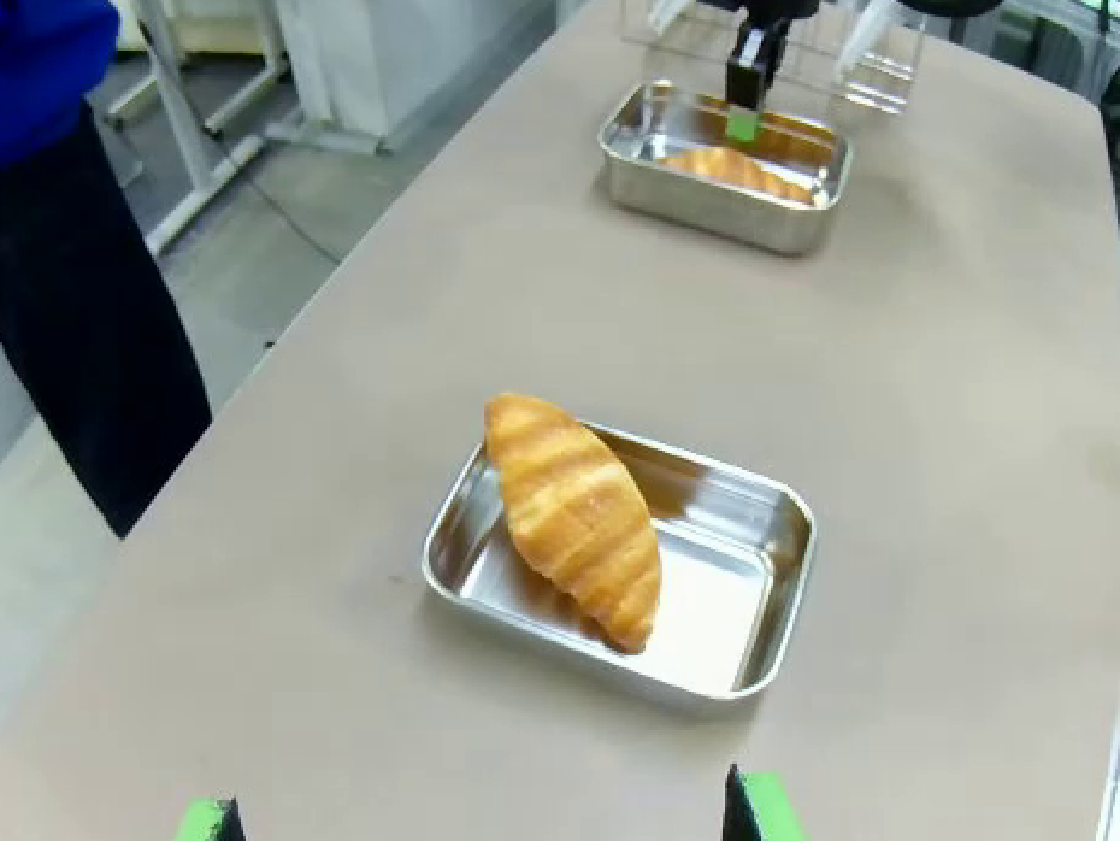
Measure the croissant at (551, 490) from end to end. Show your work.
Actual size ≈ 12.4 cm
Edges: (488, 427), (658, 597)
Size in the image = √((658 − 488)² + (597 − 427)²) = 240 px
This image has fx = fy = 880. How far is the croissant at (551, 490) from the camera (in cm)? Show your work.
Distance = focal length × actual size ÷ size in the image = 880 × 12.4 ÷ 240 = 45.5 cm
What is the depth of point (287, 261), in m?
1.940
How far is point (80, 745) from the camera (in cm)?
45.0
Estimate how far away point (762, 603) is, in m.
0.465
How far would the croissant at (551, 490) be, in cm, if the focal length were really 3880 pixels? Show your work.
Distance = focal length × actual size ÷ size in the image = 3880 × 12.4 ÷ 240 = 200.5 cm
